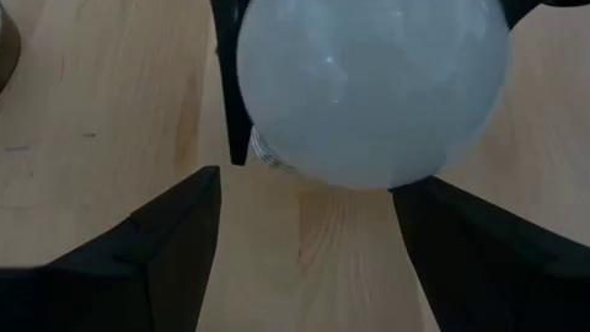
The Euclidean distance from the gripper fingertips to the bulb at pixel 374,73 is 4.7 cm.
